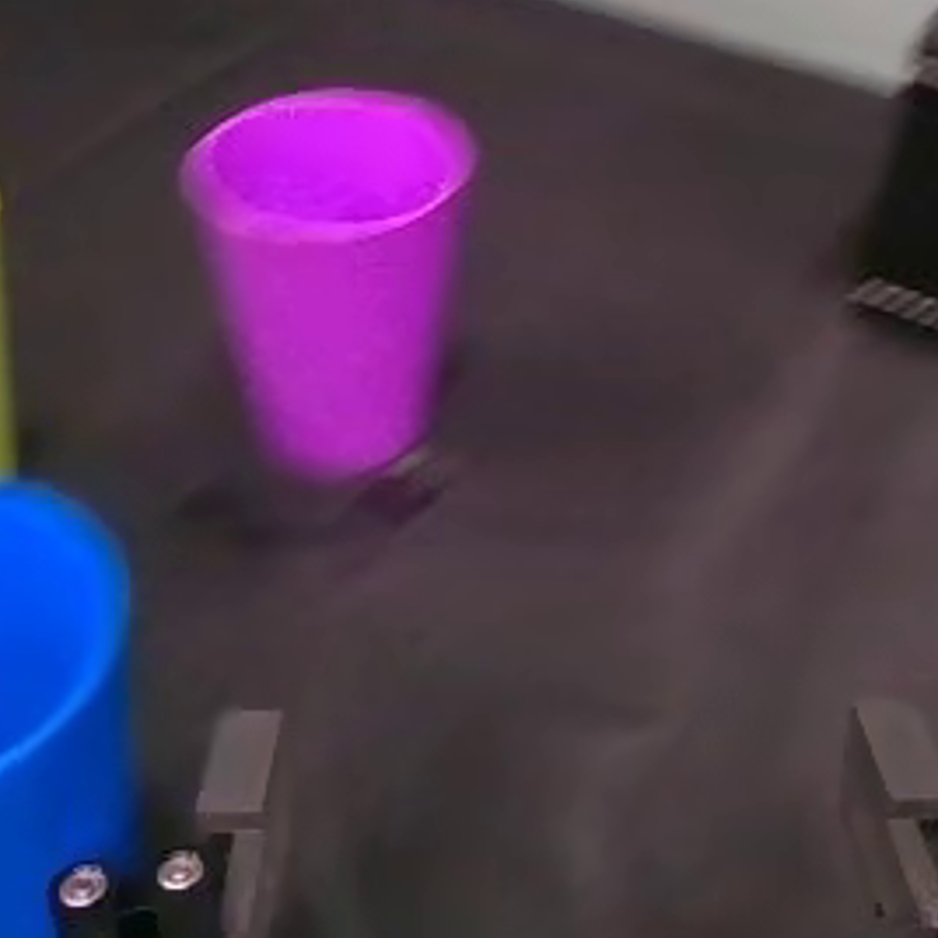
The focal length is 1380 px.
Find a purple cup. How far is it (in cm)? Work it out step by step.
Location: (330, 190)
Edge pixels: (329, 92), (329, 477)
Apparent size = 477 − 92 = 385 px
Real size ≈ 9.8 cm
Distance = focal length × real size ÷ apparent size = 1380 × 9.8 ÷ 385 = 35.1 cm
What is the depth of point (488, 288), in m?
0.424
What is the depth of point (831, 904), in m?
0.268
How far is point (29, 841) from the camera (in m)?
0.203
